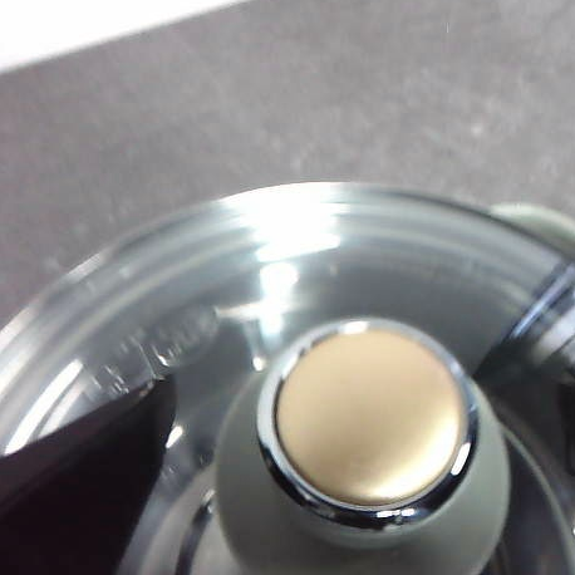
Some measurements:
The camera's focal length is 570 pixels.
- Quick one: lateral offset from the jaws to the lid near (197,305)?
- left 6.5 centimetres
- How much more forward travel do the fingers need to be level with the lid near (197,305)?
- 8.2 centimetres
